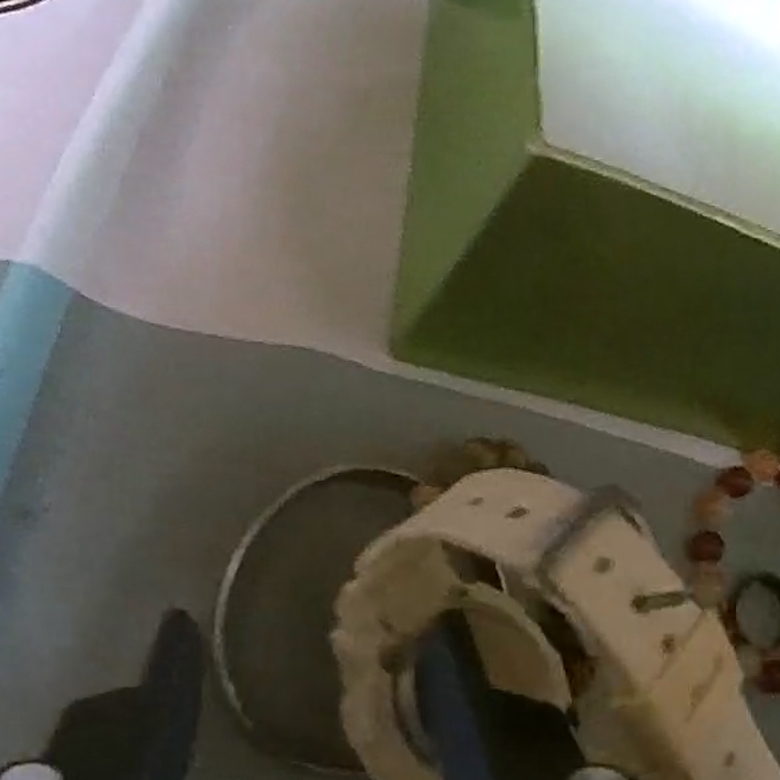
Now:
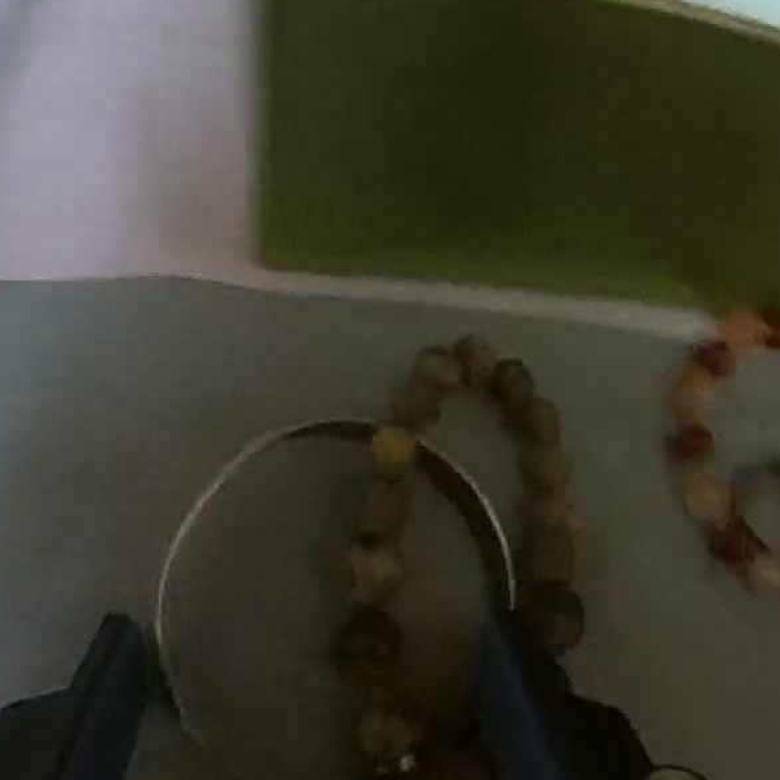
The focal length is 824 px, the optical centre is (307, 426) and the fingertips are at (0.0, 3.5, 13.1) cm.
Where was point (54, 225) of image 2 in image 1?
[212, 280]
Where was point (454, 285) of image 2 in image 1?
[551, 399]
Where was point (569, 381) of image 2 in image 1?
[627, 490]
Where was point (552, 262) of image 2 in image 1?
[636, 396]
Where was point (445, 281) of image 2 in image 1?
[545, 394]
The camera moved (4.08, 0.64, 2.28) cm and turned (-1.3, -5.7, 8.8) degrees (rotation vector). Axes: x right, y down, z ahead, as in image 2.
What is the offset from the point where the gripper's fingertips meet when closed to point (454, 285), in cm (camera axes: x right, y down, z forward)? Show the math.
In image 1: (551, 399)
Lens distortion: small
Corrected for the turn = (551, 399) rotated by (1.3, 5.7, -8.8) degrees = (634, 334)
Shift in x = 634 − 454 = 180 px
Pixels from centre = 634 − 307 = 327 px
Depth = (focal length × move right − pixels from centre × move ahead) ÷ shift = (824 × 4.08 − 327 × 2.28) ÷ 180 = (3361.92 − 745.56) ÷ 180 = 2616.36 ÷ 180 = 14.5 cm
Right of the camera = (x − centre x) × depth ÷ focal length = (454 − 307) × 14.5 ÷ 824 = 2.6 cm
Down from the camera = (y − centre y) × depth ÷ focal length = (285 − 426) × 14.5 ÷ 824 = -2.5 cm
Offset = (right, down, depth) − fingertips = (2.6, -2.5, 14.5) − (0.0, 3.5, 13.1) = (2.6, -6.0, 1.4) cm
Would the fingertips close on that exact spot? no
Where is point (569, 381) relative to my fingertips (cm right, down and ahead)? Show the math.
In image 1: (627, 490)
Lens distortion: significant, but it mostly cancels in the depth
Corrected for the turn = (627, 490) rotated by (1.3, 5.7, -8.8) degrees = (730, 415)
Shift in x = 730 − 569 = 161 px
Pixels from centre = 730 − 307 = 423 px
Depth = (focal length × move right − pixels from centre × move ahead) ÷ shift = (824 × 4.08 − 423 × 2.28) ÷ 161 = (3361.92 − 964.44) ÷ 161 = 2397.48 ÷ 161 = 14.9 cm
Right of the camera ≈ 4.9 cm
Down from the camera ≈ -0.8 cm
Offset = (right, down, depth) − fingertips = (4.9, -0.8, 14.9) − (0.0, 3.5, 13.1) = (4.9, -4.3, 1.8) cm
Would the fingertips close on that exact spot? no
